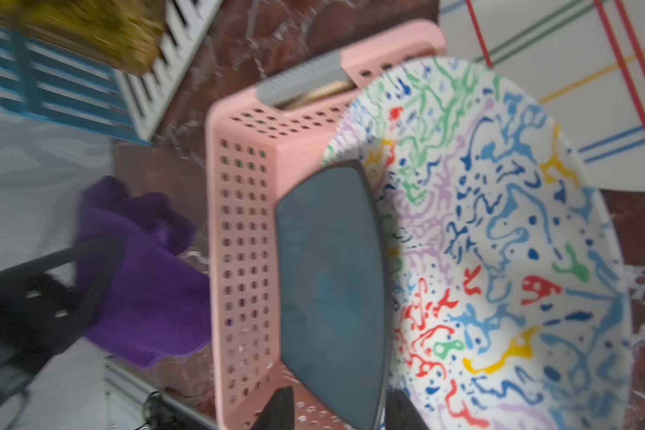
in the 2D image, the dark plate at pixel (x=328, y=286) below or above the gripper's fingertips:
above
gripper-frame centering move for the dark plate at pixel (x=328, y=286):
left by 0.010 metres and down by 0.044 metres
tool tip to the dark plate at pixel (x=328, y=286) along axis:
0.128 metres
